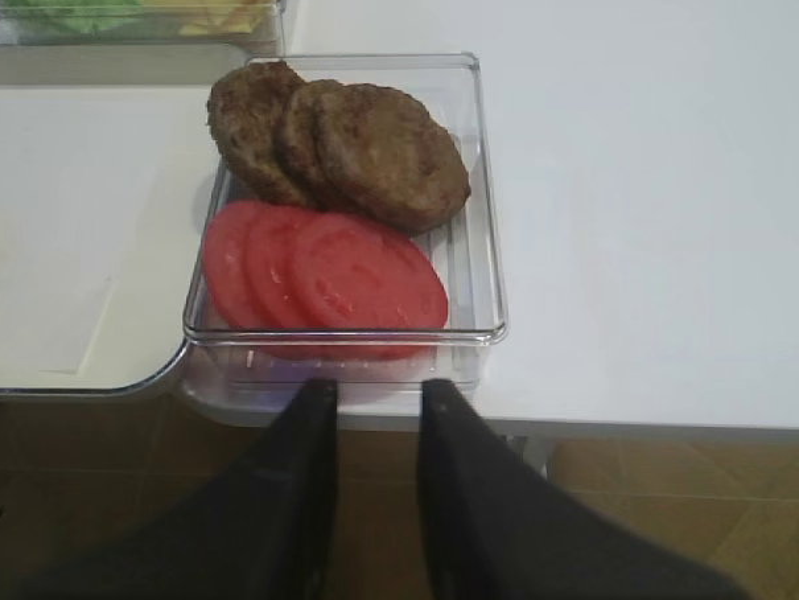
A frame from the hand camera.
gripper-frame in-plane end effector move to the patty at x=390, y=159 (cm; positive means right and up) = (+0.7, +1.9)
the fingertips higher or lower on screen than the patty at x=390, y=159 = lower
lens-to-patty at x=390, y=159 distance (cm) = 32.1
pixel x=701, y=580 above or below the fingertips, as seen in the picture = below
